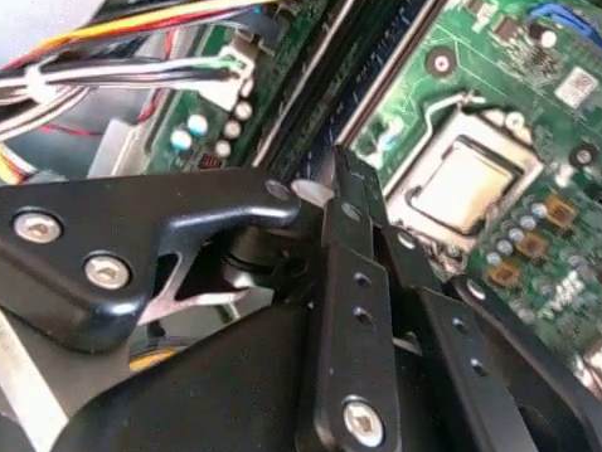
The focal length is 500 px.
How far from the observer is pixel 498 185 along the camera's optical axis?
207 millimetres

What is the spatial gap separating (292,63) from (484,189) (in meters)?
0.095

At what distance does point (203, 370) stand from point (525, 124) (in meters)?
0.176

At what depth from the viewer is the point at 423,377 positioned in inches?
3.48

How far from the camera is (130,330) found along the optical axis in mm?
76

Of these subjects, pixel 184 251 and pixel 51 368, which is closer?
pixel 51 368

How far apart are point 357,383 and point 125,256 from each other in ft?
0.133

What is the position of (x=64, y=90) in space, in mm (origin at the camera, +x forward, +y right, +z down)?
(145, -69, -40)

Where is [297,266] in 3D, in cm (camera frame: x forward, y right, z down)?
(11.4, -0.1, 0.9)

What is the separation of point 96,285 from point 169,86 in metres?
0.094

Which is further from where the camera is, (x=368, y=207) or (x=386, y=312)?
(x=368, y=207)

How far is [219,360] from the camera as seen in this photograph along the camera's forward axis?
0.240ft

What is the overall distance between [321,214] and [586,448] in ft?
0.240

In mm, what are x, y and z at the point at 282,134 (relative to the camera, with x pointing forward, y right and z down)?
(194, -7, -36)

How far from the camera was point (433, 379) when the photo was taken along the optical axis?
0.284 feet

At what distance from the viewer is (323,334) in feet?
0.256

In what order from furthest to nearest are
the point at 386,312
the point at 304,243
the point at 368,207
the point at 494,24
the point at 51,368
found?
1. the point at 494,24
2. the point at 368,207
3. the point at 304,243
4. the point at 386,312
5. the point at 51,368

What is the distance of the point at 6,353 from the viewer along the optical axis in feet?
0.240

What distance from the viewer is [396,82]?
18.6cm

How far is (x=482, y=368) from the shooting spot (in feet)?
0.285

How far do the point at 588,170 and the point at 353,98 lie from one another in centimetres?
11.1

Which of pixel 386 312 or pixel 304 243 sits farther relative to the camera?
pixel 304 243

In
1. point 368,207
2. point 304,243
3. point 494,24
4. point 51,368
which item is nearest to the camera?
point 51,368
